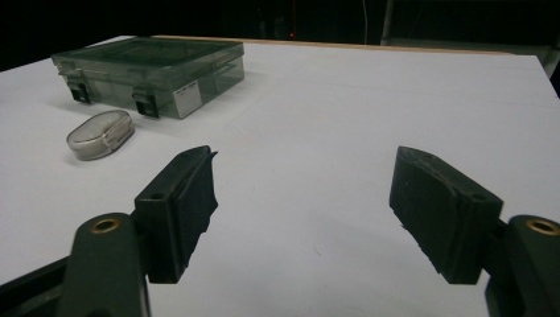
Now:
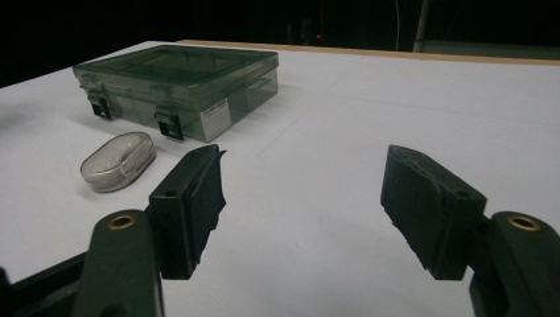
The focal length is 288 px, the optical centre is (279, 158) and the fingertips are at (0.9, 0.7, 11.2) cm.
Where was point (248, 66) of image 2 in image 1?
[216, 53]
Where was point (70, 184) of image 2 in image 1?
[56, 155]
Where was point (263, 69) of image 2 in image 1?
[229, 56]
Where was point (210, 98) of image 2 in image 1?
[181, 79]
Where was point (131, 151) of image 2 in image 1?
[112, 125]
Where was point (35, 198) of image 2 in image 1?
[23, 168]
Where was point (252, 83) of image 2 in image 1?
[220, 68]
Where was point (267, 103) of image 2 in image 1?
[234, 87]
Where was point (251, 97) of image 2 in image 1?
[220, 81]
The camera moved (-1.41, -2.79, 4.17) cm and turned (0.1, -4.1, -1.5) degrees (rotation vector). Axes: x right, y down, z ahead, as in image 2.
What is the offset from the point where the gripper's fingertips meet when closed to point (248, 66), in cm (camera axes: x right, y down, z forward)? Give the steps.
In image 1: (216, 53)
Lens distortion: small, but the point shifts too little to triangulate reliably
Depth by eye ≈ 27.9 cm
Right of the camera = (x - centre x) · depth / focal length = (248 - 279) · 27.9 / 288 = -3.0 cm
Down from the camera = (y - centre y) · depth / focal length = (66 - 158) · 27.9 / 288 = -8.9 cm
From the fingertips = (right, down, depth) - fingertips = (-3.0, -8.9, 27.9) - (0.9, 0.7, 11.2) = (-3.9, -9.6, 16.7) cm
Is that point where the fingertips would close? no
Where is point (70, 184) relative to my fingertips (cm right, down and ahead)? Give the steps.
In image 1: (56, 155)
Lens distortion: small
Without the rotation = (56, 155) rotated by (-0.1, 4.1, 1.5) degrees = (87, 150)
Disparity in y = 150 - 184 = -34 px
Pixels from centre = 150 - 158 = -8 px
Depth = (focal length · move down - pixels from centre · move ahead) / disparity = (288 · (-2.79) - (-8) · 4.17) / (-34) = (-803.52 - (-33.36)) / (-34) = -770.16 / (-34) = 22.7 cm
Right of the camera = (x - centre x) · depth / focal length = (70 - 279) · 22.7 / 288 = -16.5 cm
Down from the camera = (y - centre y) · depth / focal length = (184 - 158) · 22.7 / 288 = 2.0 cm
From the fingertips = (right, down, depth) - fingertips = (-16.5, 2.0, 22.7) - (0.9, 0.7, 11.2) = (-17.4, 1.3, 11.5) cm
Is that point where the fingertips would close? no
